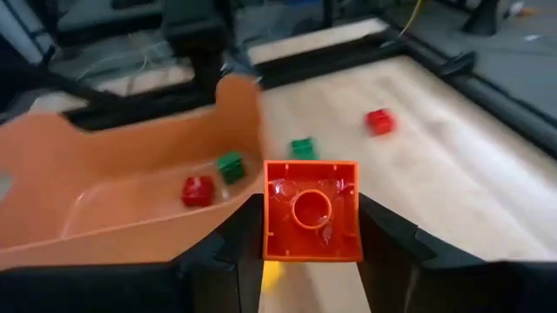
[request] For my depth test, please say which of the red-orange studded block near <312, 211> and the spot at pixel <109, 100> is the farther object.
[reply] the spot at pixel <109, 100>
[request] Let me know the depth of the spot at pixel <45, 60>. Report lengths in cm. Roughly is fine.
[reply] 256 cm
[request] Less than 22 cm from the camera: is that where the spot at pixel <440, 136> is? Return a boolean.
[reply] false
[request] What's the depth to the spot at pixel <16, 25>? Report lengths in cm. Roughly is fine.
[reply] 236 cm
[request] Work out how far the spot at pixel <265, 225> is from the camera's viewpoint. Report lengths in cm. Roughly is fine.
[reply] 9 cm
